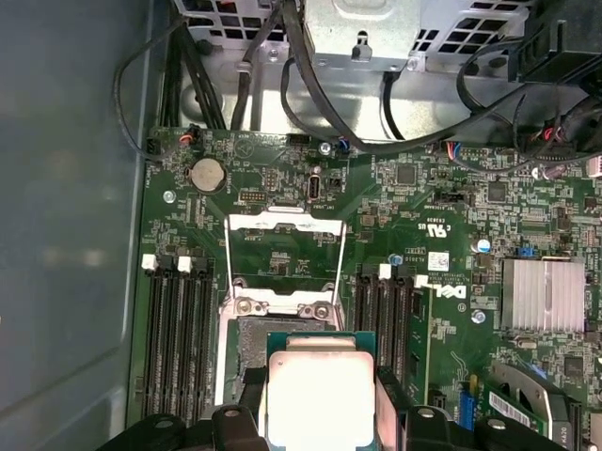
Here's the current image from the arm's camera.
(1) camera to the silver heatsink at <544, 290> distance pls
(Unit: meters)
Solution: 0.219 m
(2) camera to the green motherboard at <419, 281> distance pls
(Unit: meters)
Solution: 0.210 m
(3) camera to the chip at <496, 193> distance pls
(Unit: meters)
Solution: 0.233 m
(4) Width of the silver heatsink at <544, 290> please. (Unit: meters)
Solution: 0.045 m
